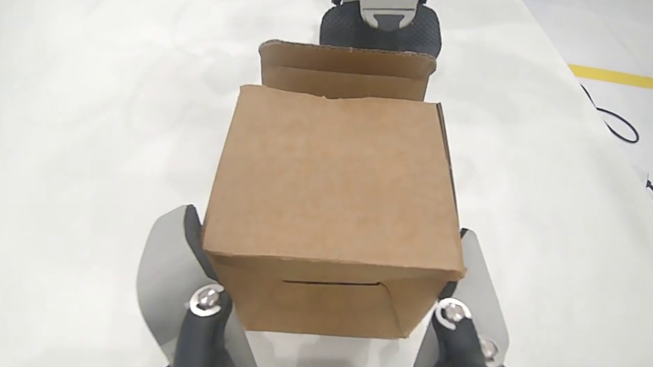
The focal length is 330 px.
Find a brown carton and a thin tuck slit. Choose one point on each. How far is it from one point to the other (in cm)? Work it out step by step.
Brown carton: pixel (334, 186), depth ≈ 10.4 cm
Thin tuck slit: pixel (326, 283), depth ≈ 10.2 cm
Gap across the image ≈ 3.0 cm
Depth gap = 10.4 − 10.2 = 0.2 cm
Distance = √(gap across the image² + depth gap²) = √(3.0² + 0.2²) = 3.0 cm
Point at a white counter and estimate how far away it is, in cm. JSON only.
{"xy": [51, 137], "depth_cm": 20.6}
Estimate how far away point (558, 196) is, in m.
0.235
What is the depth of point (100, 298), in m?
0.158
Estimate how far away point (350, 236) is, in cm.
9.4
